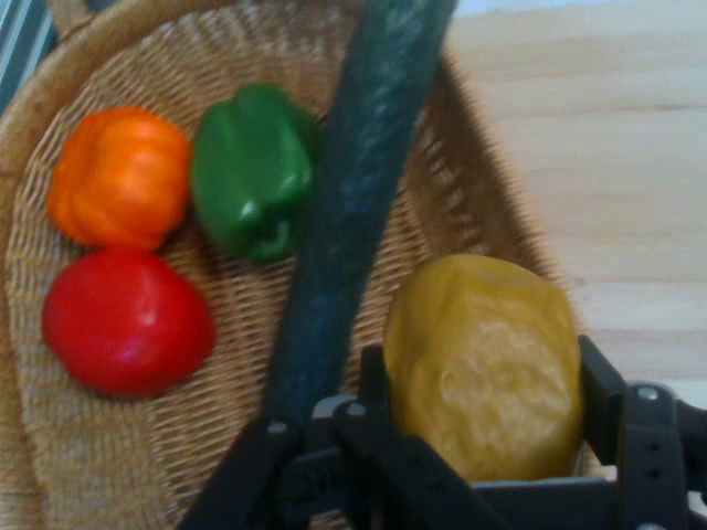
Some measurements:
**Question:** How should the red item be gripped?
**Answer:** Gently, around its sides

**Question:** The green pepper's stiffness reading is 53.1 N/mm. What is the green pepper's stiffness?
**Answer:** 53.1 N/mm

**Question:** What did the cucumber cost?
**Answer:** Can't tell from the photo

**Question:** Please compare the spot at x=109, y=80 and the orange pepper at x=119, y=178 and say which is nearer to the camera.
**Answer:** orange pepper at x=119, y=178

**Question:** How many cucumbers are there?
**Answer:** One

